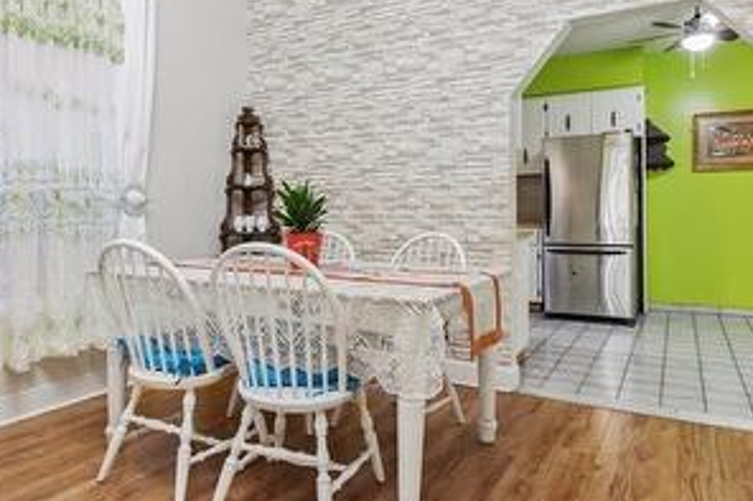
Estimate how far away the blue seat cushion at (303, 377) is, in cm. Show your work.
Edges: (248, 372), (358, 384)
Real size: about 36.0 cm
Size in pixels = sqrt((358 - 248)^2 + (384 - 372)^2) = 111 px
Focal length: about 550 px
Depth = focal length * real size / size in pixels = 550 * 36.0 / 111 = 178.4 cm
